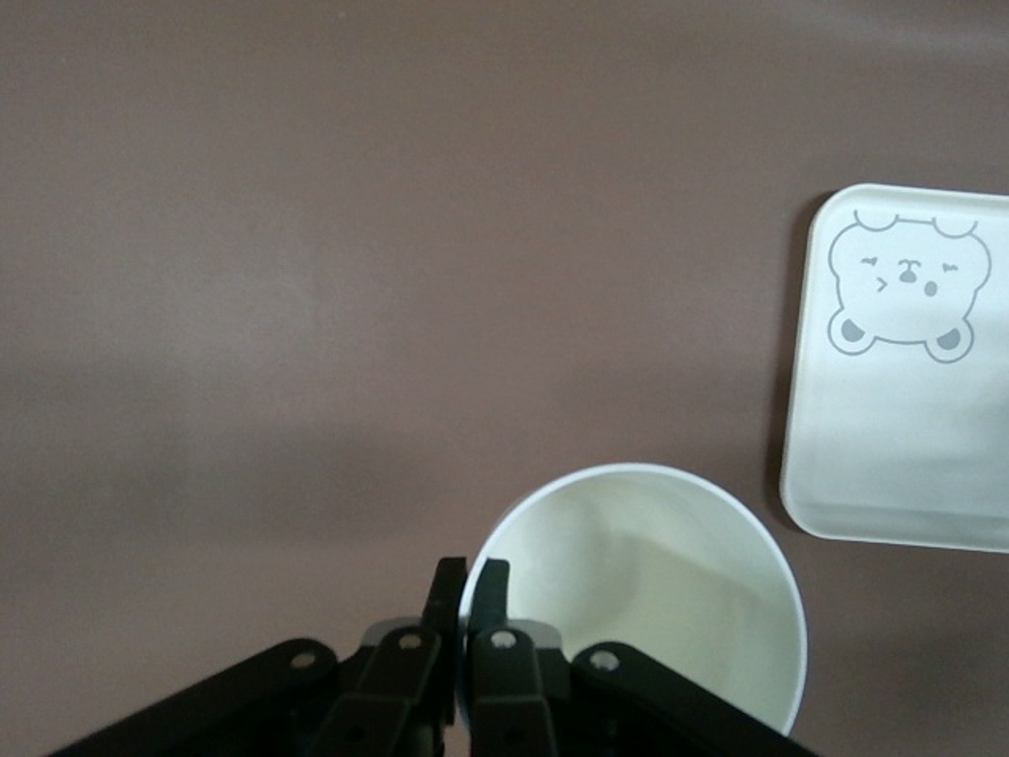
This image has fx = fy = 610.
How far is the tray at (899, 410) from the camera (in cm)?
38.4
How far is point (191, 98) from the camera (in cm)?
37.7
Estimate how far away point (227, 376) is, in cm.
38.9
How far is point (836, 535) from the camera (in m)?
0.383
